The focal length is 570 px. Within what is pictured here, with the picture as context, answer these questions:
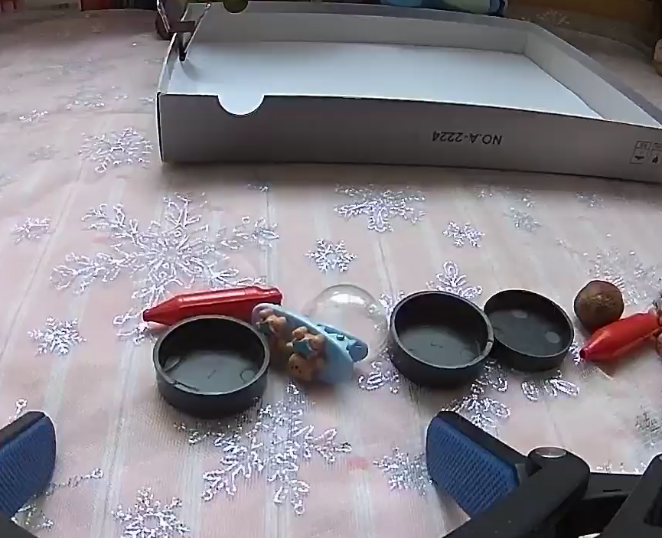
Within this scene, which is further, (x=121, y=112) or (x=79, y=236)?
(x=121, y=112)

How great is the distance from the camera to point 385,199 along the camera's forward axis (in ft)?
0.83

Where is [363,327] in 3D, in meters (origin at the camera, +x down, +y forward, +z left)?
(0.019, 0.187, -0.011)

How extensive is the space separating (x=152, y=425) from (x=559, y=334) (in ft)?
0.45

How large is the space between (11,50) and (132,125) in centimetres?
22.7

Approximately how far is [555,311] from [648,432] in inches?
2.20

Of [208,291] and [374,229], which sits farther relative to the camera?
[374,229]

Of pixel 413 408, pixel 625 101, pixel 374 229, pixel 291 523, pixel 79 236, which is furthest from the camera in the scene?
pixel 625 101

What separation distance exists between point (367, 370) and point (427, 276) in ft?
0.18

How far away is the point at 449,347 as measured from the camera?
183 mm

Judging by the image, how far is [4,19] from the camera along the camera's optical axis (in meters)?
0.46

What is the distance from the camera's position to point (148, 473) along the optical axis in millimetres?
138

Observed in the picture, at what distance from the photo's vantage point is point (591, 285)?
197mm

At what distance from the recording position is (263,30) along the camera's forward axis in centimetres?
43.2

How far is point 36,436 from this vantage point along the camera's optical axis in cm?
12.0

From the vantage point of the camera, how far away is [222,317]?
174mm

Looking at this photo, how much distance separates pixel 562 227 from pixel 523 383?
0.10 metres

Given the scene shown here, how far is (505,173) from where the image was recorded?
285 millimetres

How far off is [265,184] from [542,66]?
323 mm

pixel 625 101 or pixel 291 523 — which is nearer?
pixel 291 523

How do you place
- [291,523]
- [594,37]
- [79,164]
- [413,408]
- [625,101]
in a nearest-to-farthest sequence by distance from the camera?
[291,523] < [413,408] < [79,164] < [625,101] < [594,37]

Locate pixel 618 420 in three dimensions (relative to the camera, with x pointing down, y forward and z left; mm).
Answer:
(48, 166, -96)

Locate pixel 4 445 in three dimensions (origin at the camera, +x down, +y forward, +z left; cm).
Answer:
(3.9, 10.4, 6.9)
